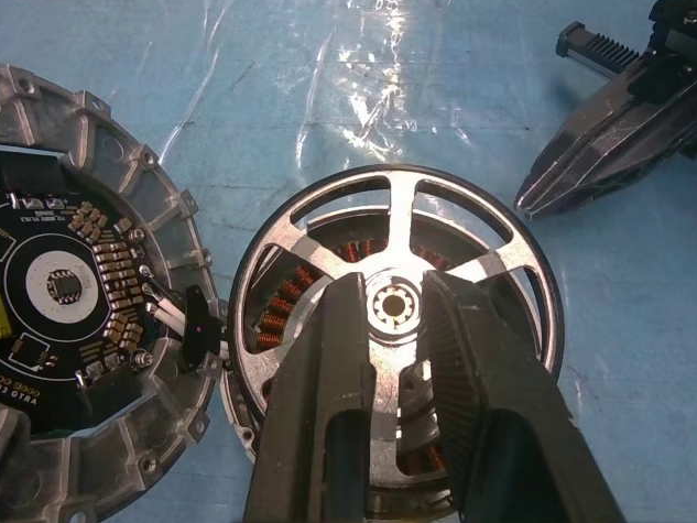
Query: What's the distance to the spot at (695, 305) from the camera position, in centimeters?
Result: 16.6 centimeters
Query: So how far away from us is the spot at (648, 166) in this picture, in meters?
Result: 0.150 meters
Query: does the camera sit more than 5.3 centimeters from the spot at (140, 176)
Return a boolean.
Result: true
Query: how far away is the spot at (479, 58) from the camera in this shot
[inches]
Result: 8.9 inches
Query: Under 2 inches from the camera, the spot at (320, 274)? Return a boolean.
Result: false
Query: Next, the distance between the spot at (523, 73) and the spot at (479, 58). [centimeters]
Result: 2.4 centimeters
